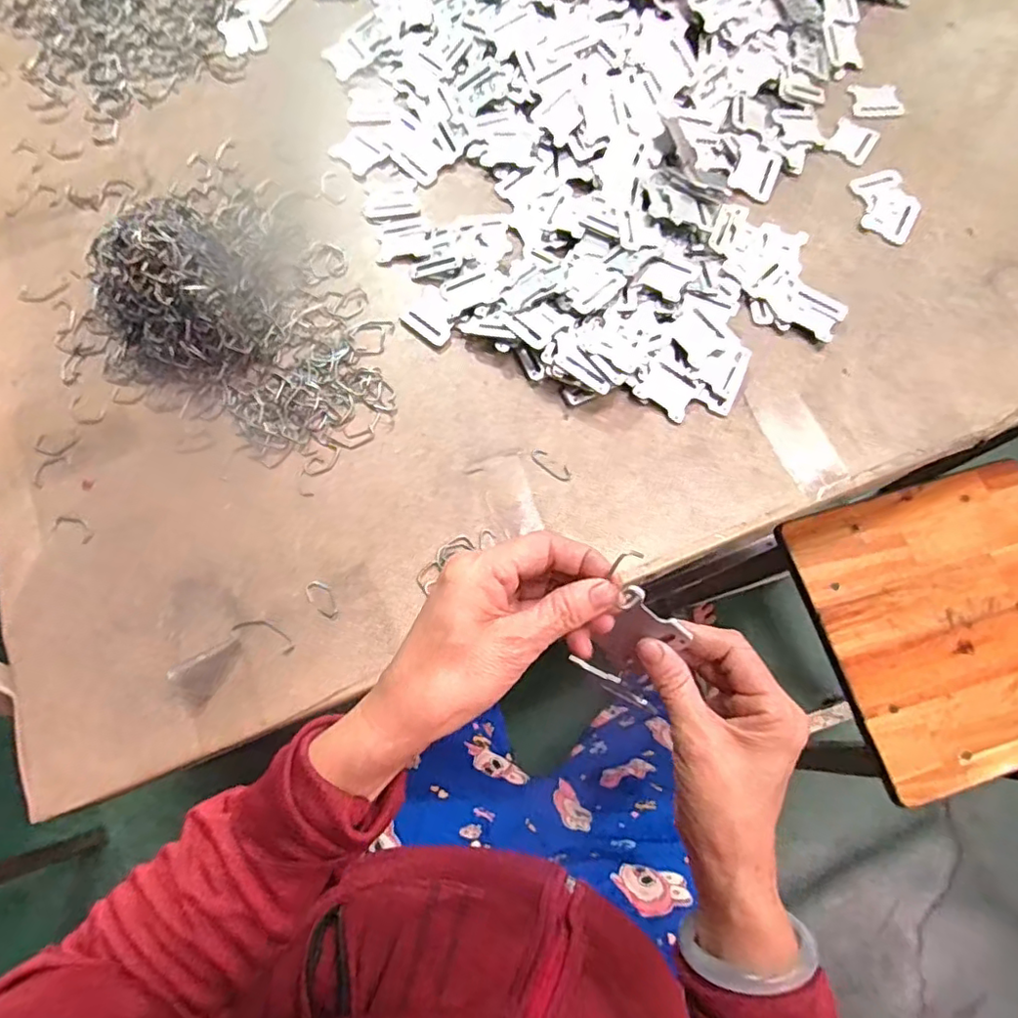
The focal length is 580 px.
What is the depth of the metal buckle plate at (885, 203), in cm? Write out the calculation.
Edge pixels: (878, 171), (899, 246)
True size ≈ 7.5 cm
Size in pixels = √((899 - 878)² + (246 - 171)²) = 78 px
Depth = focal length · true size / size in pixels = 580 · 7.5 / 78 = 55.8 cm
